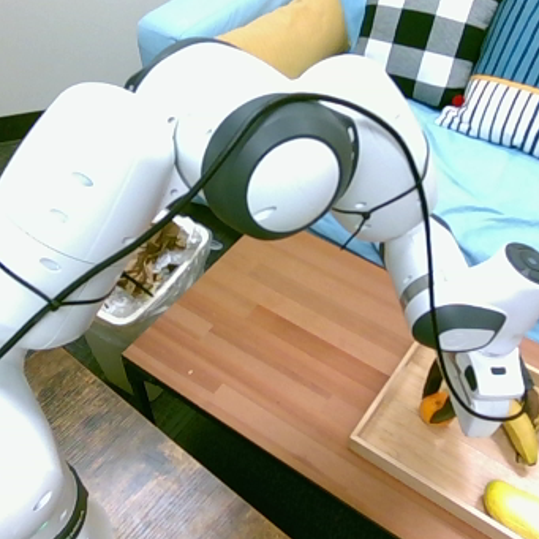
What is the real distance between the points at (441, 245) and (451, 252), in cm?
1.4
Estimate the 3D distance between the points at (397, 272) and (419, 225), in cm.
24.5
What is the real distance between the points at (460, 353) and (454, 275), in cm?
9.6
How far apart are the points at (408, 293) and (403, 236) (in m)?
0.225
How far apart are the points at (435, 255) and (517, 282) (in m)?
0.100
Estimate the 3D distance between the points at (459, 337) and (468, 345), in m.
0.026
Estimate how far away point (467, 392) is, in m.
0.874
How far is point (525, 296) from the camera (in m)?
0.742
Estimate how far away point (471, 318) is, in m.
0.733
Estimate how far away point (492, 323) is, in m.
0.741
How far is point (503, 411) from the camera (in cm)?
83.4
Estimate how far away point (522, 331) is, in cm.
78.9
